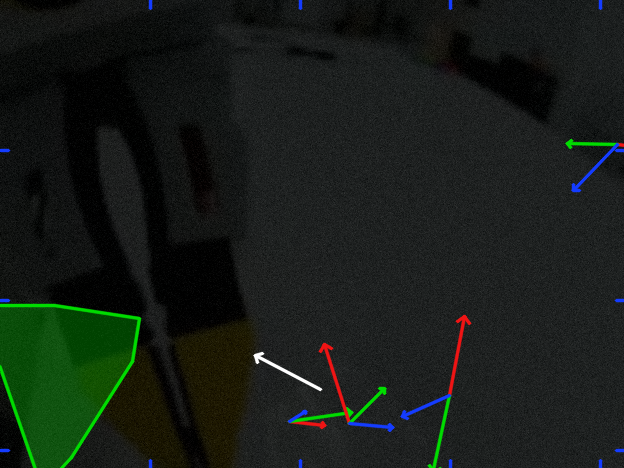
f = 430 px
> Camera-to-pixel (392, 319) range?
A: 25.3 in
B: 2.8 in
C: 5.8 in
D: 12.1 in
D
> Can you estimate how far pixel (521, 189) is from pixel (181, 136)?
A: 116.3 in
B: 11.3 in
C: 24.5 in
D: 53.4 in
C
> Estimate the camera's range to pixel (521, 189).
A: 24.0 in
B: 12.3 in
A
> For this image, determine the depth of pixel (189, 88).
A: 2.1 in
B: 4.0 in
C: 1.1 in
B
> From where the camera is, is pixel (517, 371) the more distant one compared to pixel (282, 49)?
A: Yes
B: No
B
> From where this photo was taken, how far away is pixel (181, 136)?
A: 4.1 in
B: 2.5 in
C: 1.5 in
A
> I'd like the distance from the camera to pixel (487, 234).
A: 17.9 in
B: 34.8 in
A
